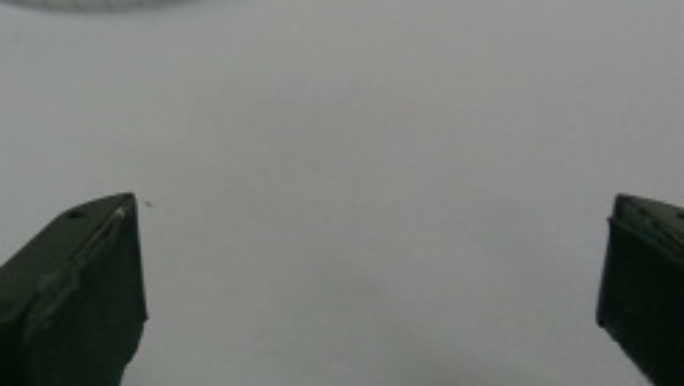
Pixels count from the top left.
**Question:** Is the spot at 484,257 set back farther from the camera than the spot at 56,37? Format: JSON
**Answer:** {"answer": false}

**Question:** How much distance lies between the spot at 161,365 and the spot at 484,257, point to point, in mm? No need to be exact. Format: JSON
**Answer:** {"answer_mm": 79}

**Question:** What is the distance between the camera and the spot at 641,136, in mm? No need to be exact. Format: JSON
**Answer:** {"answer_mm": 171}

